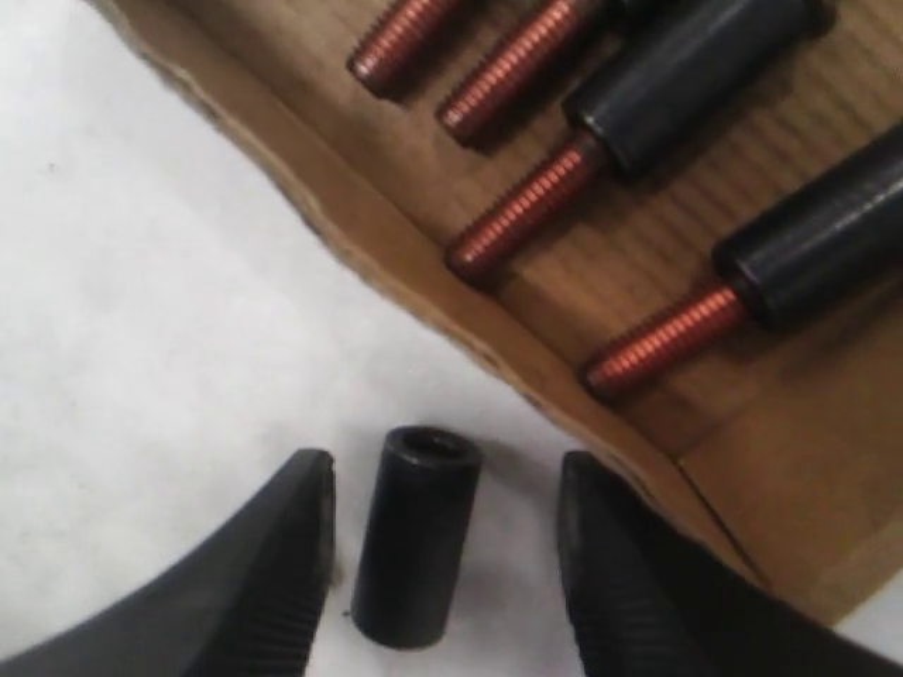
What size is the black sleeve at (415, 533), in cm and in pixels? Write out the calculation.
True size ≈ 3.9 cm
Edge pixels: (391, 648), (438, 427)
Size in pixels = √((438 - 391)² + (648 - 427)²) = 226 px
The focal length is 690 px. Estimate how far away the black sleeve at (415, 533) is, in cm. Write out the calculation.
Depth = focal length × true size / size in pixels = 690 × 3.9 / 226 = 11.9 cm
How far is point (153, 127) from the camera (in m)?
0.129
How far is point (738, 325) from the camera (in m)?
0.116
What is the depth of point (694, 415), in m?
0.127
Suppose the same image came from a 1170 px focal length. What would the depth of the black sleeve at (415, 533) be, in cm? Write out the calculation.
Depth = focal length × true size / size in pixels = 1170 × 3.9 / 226 = 20.2 cm
